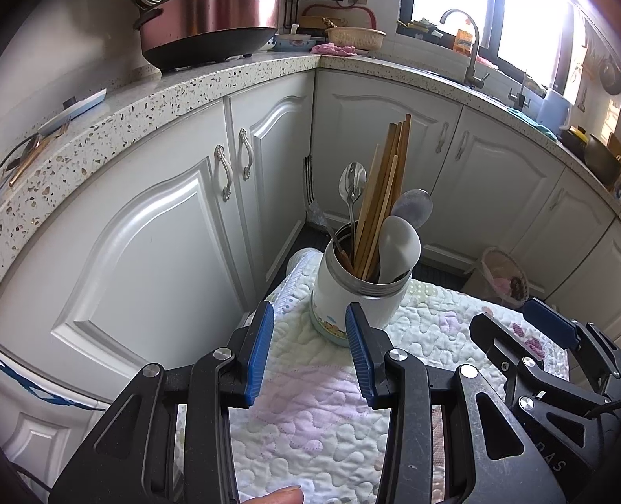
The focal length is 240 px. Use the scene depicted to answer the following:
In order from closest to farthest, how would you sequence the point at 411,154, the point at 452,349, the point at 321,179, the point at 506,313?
the point at 452,349 < the point at 506,313 < the point at 411,154 < the point at 321,179

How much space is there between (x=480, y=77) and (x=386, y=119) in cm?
62.8

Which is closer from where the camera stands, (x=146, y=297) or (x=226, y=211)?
(x=146, y=297)

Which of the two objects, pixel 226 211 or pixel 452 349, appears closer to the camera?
pixel 452 349

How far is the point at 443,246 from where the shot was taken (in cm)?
91.0

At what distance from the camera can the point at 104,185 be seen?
17.1 cm

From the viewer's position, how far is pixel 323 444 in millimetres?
201

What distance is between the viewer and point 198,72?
0.27 meters

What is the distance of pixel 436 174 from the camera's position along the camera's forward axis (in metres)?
0.71

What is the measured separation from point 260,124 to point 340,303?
39.9 centimetres

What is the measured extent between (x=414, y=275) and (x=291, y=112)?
811 mm

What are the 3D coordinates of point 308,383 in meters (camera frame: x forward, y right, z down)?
(0.249, -0.002, 0.151)

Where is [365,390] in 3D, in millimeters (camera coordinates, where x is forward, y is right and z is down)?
(71, 19, 47)

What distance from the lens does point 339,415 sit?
225 mm

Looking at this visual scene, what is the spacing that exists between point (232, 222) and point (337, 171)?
50.9 cm

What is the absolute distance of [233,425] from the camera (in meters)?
0.21

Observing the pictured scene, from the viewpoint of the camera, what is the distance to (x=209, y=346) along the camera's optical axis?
0.50 metres

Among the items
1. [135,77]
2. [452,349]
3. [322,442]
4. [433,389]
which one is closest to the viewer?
[433,389]

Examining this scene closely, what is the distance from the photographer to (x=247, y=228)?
0.54 metres

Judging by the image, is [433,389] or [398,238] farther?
[398,238]

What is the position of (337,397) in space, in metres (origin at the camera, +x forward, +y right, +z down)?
(0.239, 0.031, 0.165)

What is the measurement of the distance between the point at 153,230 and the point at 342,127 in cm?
66.0

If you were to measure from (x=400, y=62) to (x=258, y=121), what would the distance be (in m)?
0.95
